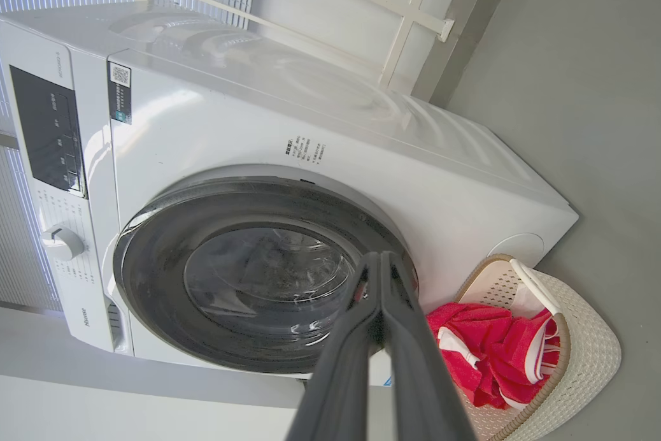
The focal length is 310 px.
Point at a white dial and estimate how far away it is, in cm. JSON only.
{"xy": [63, 244], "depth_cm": 44.7}
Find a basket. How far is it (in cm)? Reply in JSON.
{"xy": [589, 344], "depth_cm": 37.5}
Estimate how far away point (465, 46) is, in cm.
100.0
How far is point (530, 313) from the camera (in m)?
0.501
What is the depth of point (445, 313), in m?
0.539
